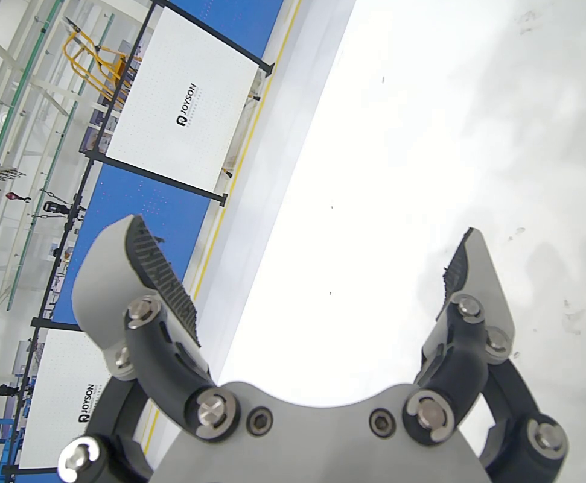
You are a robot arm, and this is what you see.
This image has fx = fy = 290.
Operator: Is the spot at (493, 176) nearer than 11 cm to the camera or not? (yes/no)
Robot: No.
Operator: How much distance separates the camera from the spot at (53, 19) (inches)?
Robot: 181.0 in.
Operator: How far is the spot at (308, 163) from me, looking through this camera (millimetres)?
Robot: 454 mm.
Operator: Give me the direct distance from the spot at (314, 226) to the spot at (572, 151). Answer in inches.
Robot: 11.2 in.
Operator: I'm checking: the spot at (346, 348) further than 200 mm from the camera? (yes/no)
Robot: Yes.
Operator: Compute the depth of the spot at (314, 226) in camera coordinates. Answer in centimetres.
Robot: 40.0 cm.
